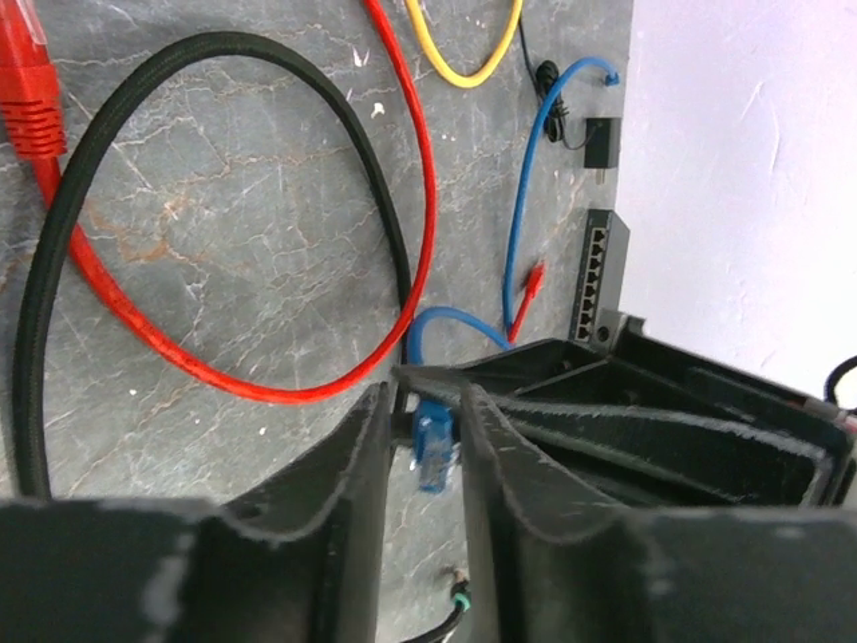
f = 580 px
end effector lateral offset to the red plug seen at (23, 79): Left 94 mm
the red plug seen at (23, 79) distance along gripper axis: 49 mm
